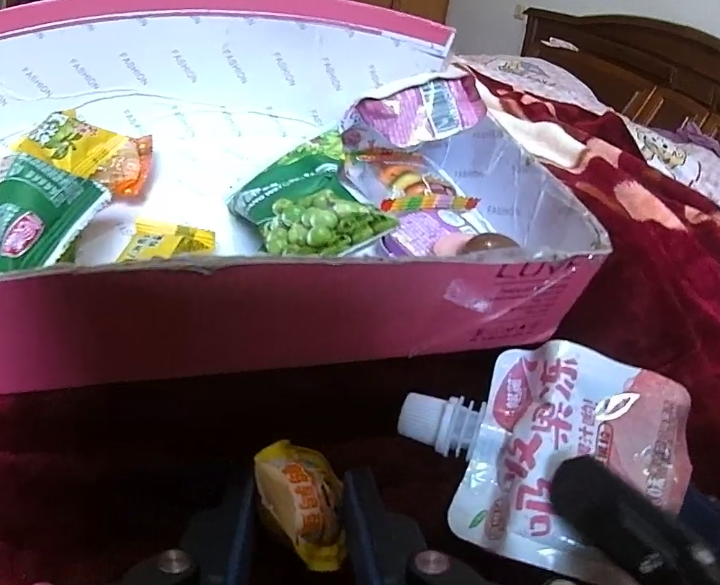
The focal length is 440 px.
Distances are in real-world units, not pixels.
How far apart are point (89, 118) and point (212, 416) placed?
185 millimetres

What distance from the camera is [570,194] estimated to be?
0.575 ft

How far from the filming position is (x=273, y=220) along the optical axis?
0.450ft

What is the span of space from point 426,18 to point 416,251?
3.121 meters

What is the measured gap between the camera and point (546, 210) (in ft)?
0.618

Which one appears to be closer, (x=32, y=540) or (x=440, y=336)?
(x=32, y=540)

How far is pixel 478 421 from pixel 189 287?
0.297 feet

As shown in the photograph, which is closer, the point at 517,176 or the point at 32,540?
the point at 32,540

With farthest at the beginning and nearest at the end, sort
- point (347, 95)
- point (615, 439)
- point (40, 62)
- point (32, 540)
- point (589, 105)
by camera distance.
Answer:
point (589, 105)
point (347, 95)
point (40, 62)
point (615, 439)
point (32, 540)

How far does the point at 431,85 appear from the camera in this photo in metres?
0.182

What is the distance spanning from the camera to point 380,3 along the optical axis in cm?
246.4

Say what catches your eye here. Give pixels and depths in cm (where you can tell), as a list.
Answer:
- pink cardboard box [171,333]: 10.2 cm
- dark wooden headboard [711,60]
- pink spouted jelly pouch [567,441]: 11.1 cm
- small yellow snack packet [297,499]: 9.6 cm

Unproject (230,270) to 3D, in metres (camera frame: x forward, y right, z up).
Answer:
(0.091, -0.027, 0.005)

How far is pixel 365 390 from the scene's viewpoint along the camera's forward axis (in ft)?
0.462

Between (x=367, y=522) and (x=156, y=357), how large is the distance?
6.9 centimetres

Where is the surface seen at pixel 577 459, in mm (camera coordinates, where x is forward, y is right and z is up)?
(101, 59, -41)

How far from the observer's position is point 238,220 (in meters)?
0.177

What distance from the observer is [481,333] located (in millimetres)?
151
